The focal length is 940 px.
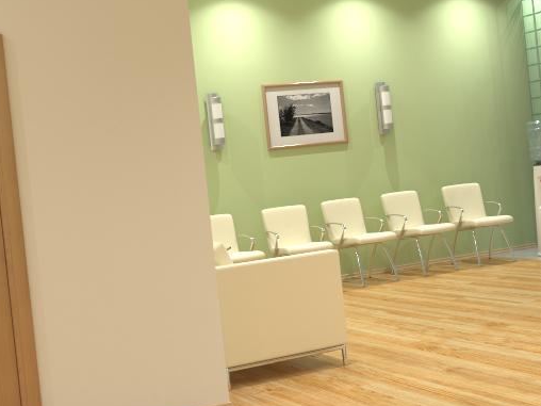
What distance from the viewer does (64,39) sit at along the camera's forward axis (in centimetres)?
484

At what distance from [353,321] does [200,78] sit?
326 centimetres

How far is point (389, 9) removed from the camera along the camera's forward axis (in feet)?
35.1

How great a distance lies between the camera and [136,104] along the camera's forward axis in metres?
5.01

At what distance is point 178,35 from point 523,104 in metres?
7.38

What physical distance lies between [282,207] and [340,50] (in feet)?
6.29

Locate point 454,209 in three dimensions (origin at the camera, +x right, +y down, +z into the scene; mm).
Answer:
(2070, 70, 10755)

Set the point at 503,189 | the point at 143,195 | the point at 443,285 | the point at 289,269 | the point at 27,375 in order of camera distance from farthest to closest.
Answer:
the point at 503,189 > the point at 443,285 > the point at 289,269 > the point at 143,195 > the point at 27,375

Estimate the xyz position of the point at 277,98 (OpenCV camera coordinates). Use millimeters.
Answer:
(73, -1111, 10032)

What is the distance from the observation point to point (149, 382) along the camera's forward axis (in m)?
5.03

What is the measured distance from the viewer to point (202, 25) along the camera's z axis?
9.65 meters

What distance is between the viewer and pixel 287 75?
10.1 meters

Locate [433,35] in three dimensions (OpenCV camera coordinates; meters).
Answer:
(1.89, -1.94, 10.98)

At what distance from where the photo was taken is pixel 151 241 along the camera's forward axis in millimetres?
5042

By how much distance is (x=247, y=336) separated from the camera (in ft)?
18.9

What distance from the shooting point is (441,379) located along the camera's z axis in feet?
18.0

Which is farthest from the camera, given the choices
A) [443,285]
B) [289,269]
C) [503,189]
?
[503,189]

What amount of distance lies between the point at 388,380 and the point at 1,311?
7.46 feet

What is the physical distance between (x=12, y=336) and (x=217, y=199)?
201 inches

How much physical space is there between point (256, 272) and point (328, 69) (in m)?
4.96

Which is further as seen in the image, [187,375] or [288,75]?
[288,75]

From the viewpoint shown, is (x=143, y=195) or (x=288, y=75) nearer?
(x=143, y=195)

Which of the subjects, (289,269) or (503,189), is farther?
(503,189)
